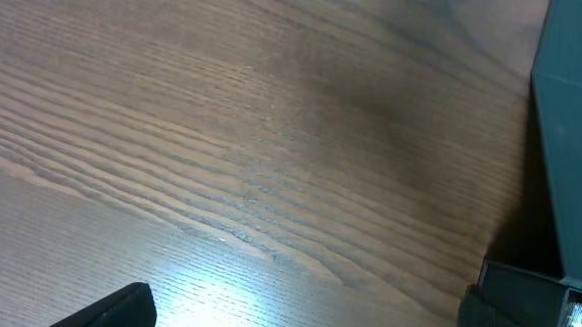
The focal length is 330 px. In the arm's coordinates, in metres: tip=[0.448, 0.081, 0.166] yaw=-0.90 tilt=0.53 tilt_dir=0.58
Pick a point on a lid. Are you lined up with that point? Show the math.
Lid: pixel (581, 61)
Going straight down, the gripper lands at: (290, 240)
Gap right in the picture ~ 0.250 m
Gap up in the picture ~ 0.158 m
Picture right, in the arm's axes = (cos(yaw), sin(yaw)) = (cos(-0.90), sin(-0.90)) = (0.622, -0.783)
Picture up, in the arm's axes = (-sin(yaw), cos(yaw)) = (0.783, 0.622)
Move = gap right * picture right + gap up * picture up = 0.250 * (0.622, -0.783) + 0.158 * (0.783, 0.622) = (0.279, -0.097) m
New position = tip + move = (0.448, 0.081) + (0.279, -0.097) = (0.727, -0.016) m
Length of the move = sqrt(0.279**2 + (-0.097)**2) = 0.295 m
Lined up (within 0.02 m)? 0.295 >= 0.02, so no
